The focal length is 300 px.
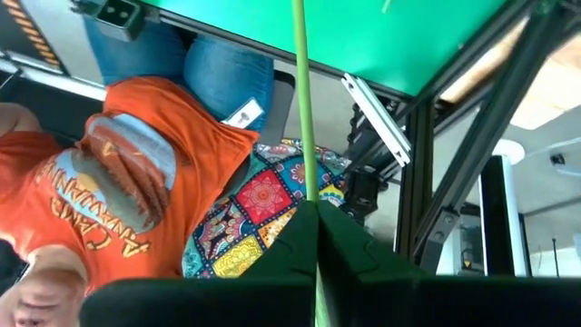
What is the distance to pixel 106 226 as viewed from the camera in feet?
2.452

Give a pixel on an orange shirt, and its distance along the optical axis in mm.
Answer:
(119, 190), 737 mm

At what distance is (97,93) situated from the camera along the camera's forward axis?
254.9cm

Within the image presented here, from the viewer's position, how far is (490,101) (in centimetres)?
27.7

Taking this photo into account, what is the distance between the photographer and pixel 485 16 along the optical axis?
324mm

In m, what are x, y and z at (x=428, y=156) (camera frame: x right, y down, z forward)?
(0.190, -0.008, 0.400)

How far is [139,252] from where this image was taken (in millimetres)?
782

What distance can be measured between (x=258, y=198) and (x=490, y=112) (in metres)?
2.206

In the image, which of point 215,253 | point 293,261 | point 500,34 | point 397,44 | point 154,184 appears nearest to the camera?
point 293,261

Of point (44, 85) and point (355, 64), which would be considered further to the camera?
point (44, 85)

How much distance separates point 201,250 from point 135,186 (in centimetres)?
143.5

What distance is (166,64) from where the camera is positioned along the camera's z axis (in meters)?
0.774

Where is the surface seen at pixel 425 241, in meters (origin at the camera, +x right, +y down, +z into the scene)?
(0.145, 0.085, 0.315)

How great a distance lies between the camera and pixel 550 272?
3451mm

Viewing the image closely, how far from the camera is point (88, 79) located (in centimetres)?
244.4

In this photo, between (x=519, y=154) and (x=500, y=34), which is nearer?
(x=500, y=34)

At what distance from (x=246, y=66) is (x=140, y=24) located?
0.327 m

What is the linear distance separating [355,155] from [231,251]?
167.1 cm
